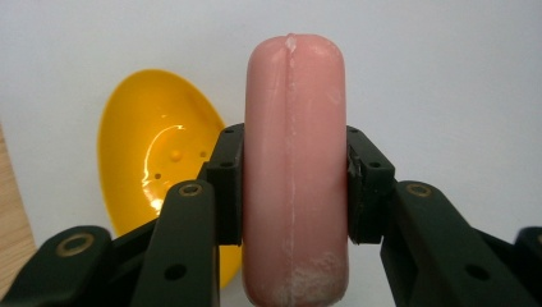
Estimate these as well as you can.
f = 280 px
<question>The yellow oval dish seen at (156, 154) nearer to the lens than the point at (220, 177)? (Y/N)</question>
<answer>N</answer>
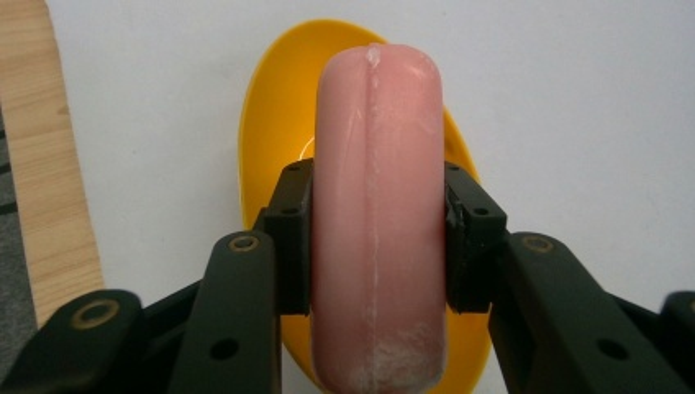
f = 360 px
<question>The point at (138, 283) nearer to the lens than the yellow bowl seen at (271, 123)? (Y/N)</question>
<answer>N</answer>
